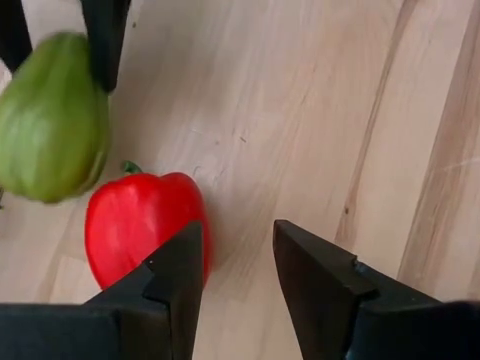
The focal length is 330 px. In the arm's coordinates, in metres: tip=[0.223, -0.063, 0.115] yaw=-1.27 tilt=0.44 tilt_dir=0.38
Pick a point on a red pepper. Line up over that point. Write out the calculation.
Red pepper: pixel (138, 230)
Where the gripper would land: (227, 225)
Gap right in the image ~ -0.049 m
Gap up in the image ~ 0.000 m
Image right, in the arm's axes = (cos(yaw), sin(yaw)) = (cos(-1.27), sin(-1.27)) = (0.296, -0.955)
Image up, in the arm's axes = (-sin(yaw), cos(yaw)) = (0.955, 0.296)
Move = gap right * image right + gap up * image up = -0.049 * (0.296, -0.955) + 0.000 * (0.955, 0.296) = (-0.015, 0.047) m
Target = tip + move = (0.223, -0.063) + (-0.015, 0.047) = (0.208, -0.016) m
Length of the move = sqrt((-0.015)**2 + 0.047**2) = 0.049 m
Lined up already (within 0.02 m)? 0.049 >= 0.02, so no
